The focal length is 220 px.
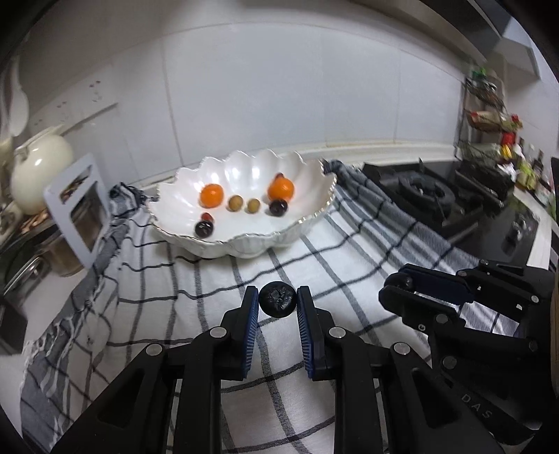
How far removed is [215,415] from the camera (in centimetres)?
4.4

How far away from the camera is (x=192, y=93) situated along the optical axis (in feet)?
1.063

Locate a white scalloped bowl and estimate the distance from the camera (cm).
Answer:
(310, 217), 22.7 cm

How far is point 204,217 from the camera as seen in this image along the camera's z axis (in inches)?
12.77

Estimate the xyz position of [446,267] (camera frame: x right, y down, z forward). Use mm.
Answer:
(223, 40, 216)

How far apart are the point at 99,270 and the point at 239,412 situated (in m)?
0.286

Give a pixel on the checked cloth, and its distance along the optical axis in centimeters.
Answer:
(196, 314), 21.5 centimeters

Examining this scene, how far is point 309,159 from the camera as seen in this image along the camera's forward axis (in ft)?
1.598

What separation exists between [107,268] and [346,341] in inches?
13.86

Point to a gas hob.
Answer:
(429, 196)

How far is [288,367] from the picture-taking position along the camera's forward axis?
17.0 cm

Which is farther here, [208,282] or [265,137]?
[265,137]

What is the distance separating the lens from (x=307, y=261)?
0.270 metres

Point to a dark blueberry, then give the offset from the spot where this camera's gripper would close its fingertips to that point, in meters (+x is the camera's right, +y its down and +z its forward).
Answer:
(278, 303), offset (0.001, 0.002, -0.014)

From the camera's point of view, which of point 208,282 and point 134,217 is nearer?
point 208,282

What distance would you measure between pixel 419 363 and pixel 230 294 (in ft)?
0.694

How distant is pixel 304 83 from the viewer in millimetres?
378

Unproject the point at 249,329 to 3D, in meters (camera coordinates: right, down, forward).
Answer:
(-0.011, 0.039, 0.085)

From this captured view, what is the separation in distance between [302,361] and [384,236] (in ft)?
0.671

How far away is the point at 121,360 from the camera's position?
16.2 cm

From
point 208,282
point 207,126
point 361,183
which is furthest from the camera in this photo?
point 207,126
